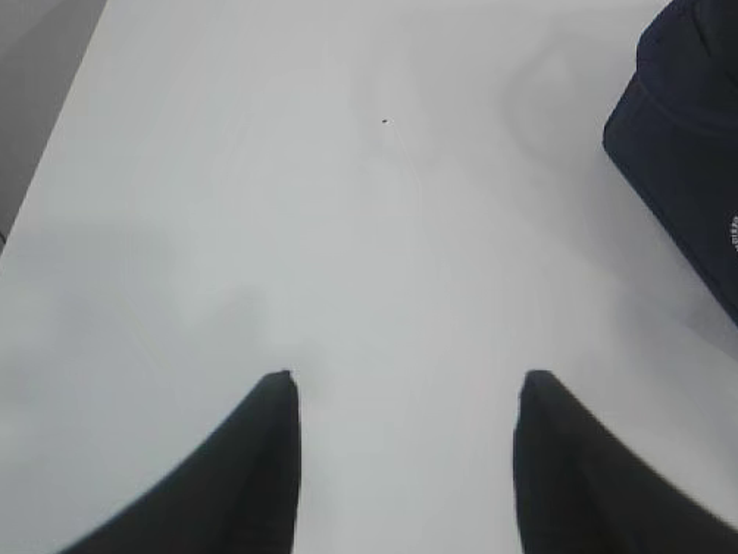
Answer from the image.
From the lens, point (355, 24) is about 604 mm away.
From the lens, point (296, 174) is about 502 mm away.
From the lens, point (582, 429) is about 96 mm away.
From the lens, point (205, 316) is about 433 mm away.
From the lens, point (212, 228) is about 472 mm away.
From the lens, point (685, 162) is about 437 mm away.
